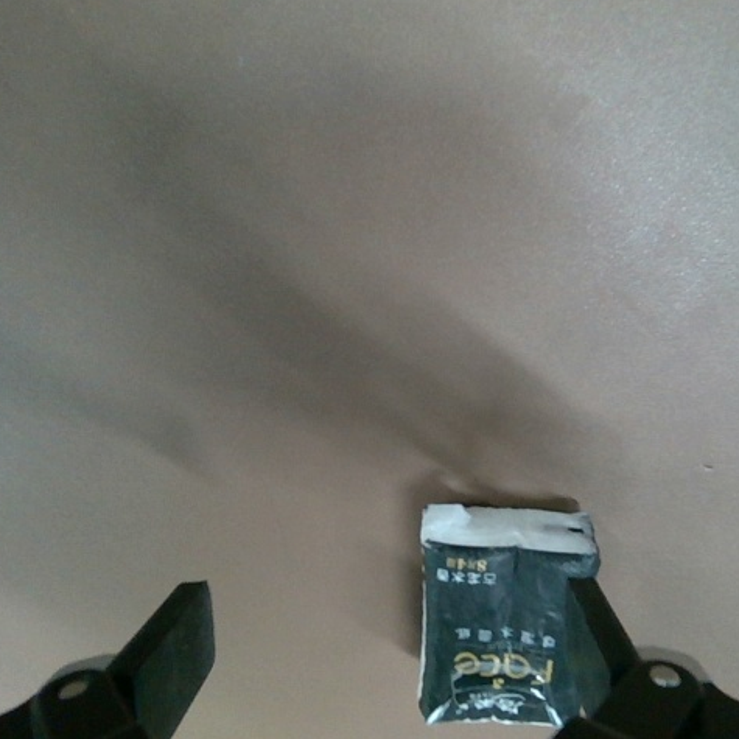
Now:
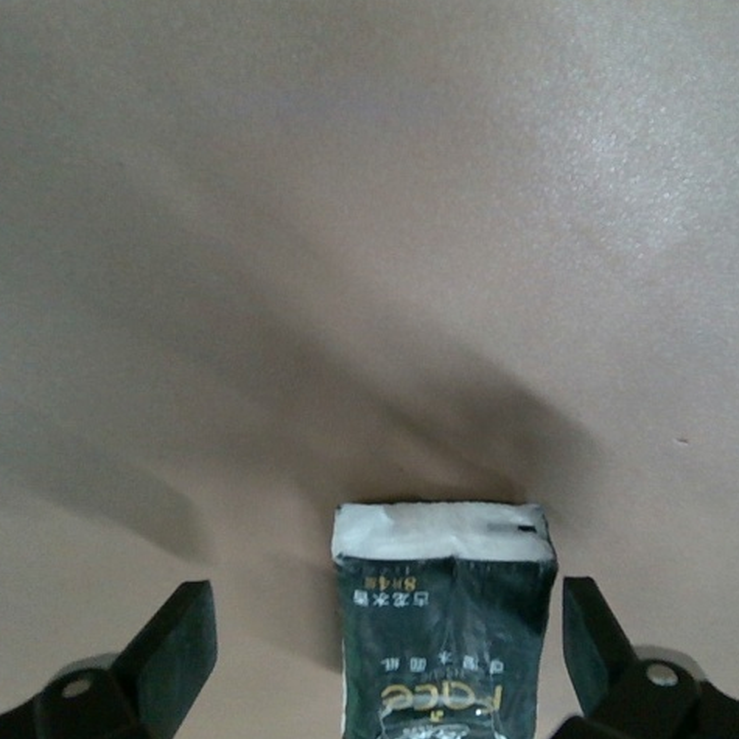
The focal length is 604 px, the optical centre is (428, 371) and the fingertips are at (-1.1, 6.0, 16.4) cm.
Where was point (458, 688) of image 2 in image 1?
[516, 659]
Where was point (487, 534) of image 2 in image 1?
[544, 532]
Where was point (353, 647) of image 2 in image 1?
[434, 617]
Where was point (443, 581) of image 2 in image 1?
[508, 566]
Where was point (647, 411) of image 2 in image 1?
[677, 440]
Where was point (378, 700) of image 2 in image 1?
[451, 665]
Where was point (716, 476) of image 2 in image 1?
[738, 499]
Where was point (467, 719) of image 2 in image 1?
[523, 689]
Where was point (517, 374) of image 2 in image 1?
[569, 404]
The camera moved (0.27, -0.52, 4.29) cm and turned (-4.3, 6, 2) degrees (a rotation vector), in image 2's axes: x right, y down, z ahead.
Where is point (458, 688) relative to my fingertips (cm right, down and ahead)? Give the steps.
Match in image 1: (516, 659)
Lens distortion: small
With the camera's turn undone = (516, 659) rotated by (4.3, -6, -2) degrees = (459, 601)
Disparity in y = 601 - 688 = -87 px
Pixels from centre = 601 - 371 = 230 px
Depth = (focal length * move down - pixels from centre * move ahead) / disparity = (604 * (-0.52) - 230 * 4.29) / (-87) = (-314.08 - 986.7) / (-87) = -1300.78 / (-87) = 15.0 cm
Right of the camera = (x - centre x) * depth / focal length = (458 - 428) * 15.0 / 604 = 0.7 cm
Down from the camera = (y - centre y) * depth / focal length = (688 - 371) * 15.0 / 604 = 7.9 cm
Offset = (right, down, depth) - fingertips = (0.7, 7.9, 15.0) - (-1.1, 6.0, 16.4) = (1.8, 1.9, -1.4) cm
Would closing now pinch that exact spot? maybe
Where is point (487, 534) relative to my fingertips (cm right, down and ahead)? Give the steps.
Match in image 1: (544, 532)
Lens distortion: small
With the camera's turn undone = (544, 532) rotated by (4.3, -6, -2) degrees = (483, 479)
Disparity in y = 479 - 534 = -55 px
Pixels from centre = 479 - 371 = 108 px
Depth = (focal length * move down - pixels from centre * move ahead) / disparity = (604 * (-0.52) - 108 * 4.29) / (-55) = (-314.08 - 463.32) / (-55) = -777.4 / (-55) = 14.1 cm
Right of the camera = (x - centre x) * depth / focal length = (487 - 428) * 14.1 / 604 = 1.4 cm
Down from the camera = (y - centre y) * depth / focal length = (534 - 371) * 14.1 / 604 = 3.8 cm
Offset = (right, down, depth) - fingertips = (1.4, 3.8, 14.1) - (-1.1, 6.0, 16.4) = (2.5, -2.2, -2.3) cm
Would closing now pinch that exact spot? no
